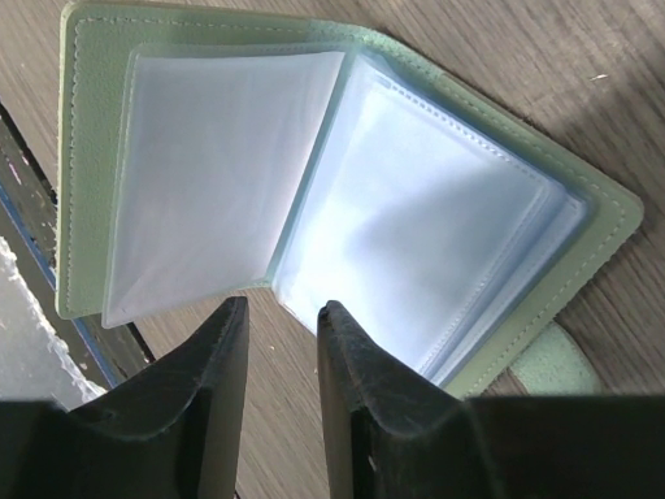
What is the distance between the camera and the green cover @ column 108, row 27?
A: 9.5 inches
B: 4.6 inches
C: 40.5 inches
D: 19.6 inches
Answer:
B: 4.6 inches
Is the green cover within 1.6 inches of the gripper's line of approach?
A: No
B: Yes
Answer:
A: No
